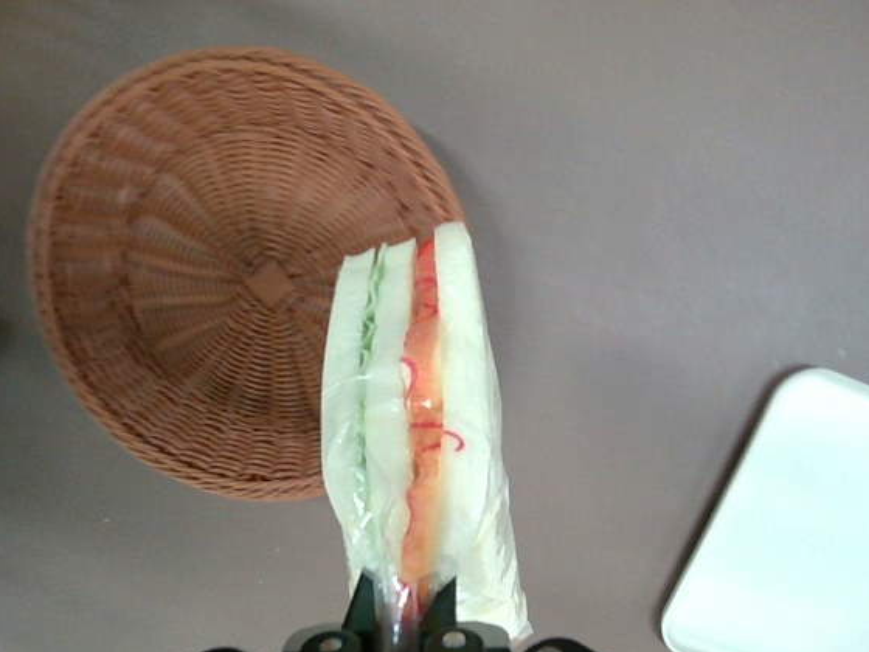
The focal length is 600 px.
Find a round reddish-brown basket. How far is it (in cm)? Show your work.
Pixel: (205, 197)
Edges: (126, 444), (316, 64)
Span in the image = √((316 − 126)² + (444 − 64)²) = 425 px
Actual span ≈ 28.3 cm
Depth = focal length × actual span ÷ span in the image = 600 × 28.3 ÷ 425 = 40.0 cm
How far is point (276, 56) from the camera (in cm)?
35.7
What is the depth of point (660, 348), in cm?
45.7
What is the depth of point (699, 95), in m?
0.42
